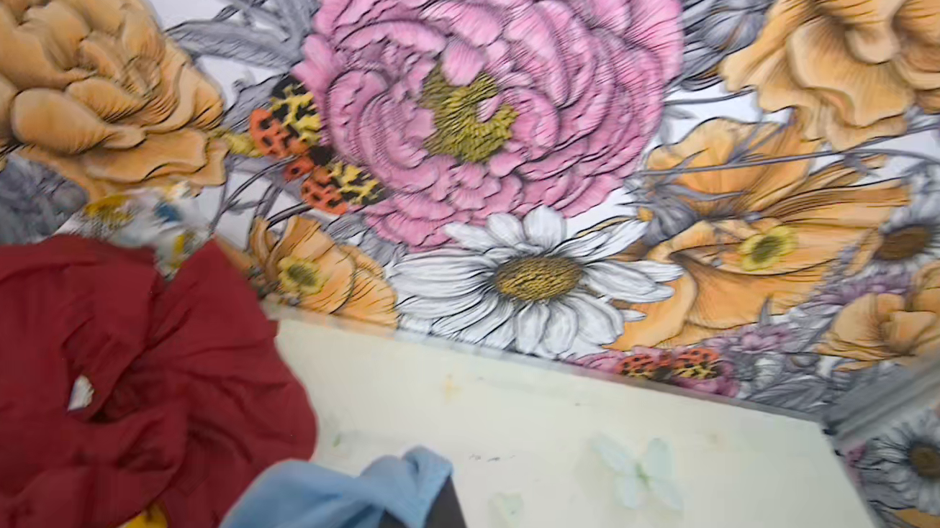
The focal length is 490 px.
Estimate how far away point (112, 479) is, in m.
0.368
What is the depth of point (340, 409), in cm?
54.4
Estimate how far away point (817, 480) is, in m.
0.656
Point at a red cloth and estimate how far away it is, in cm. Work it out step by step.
Location: (178, 457)
Opposite edges: (70, 236), (116, 526)
Span in the image = sqrt((116 - 70)**2 + (526 - 236)**2) = 294 px
Physical span ~ 23.8 cm
Distance from the camera = focal length * physical span / span in the image = 490 * 23.8 / 294 = 39.7 cm
